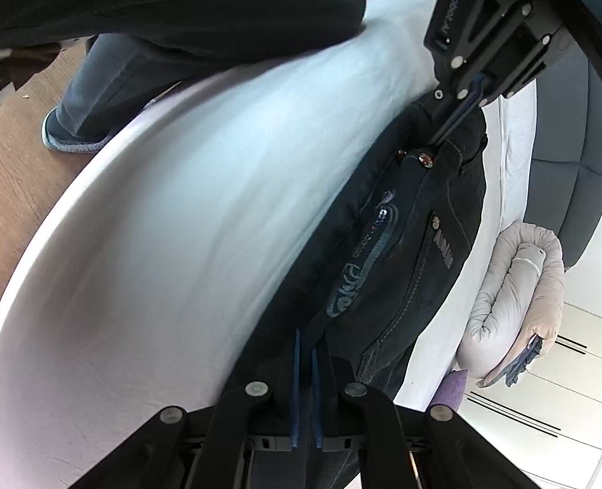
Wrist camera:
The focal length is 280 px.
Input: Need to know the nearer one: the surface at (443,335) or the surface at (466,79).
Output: the surface at (466,79)
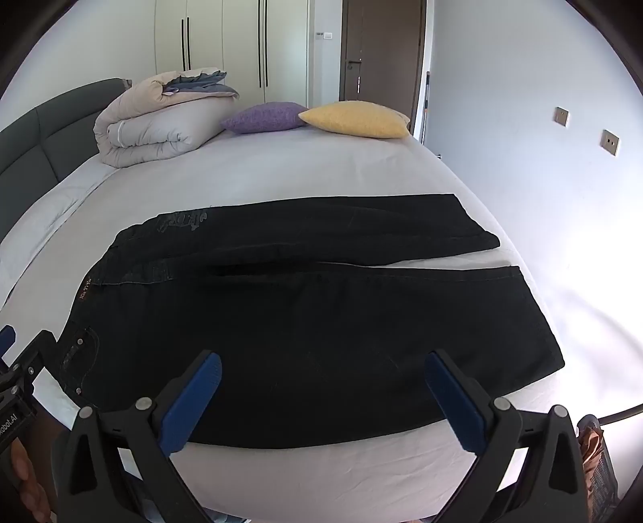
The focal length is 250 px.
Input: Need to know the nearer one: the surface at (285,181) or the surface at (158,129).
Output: the surface at (285,181)
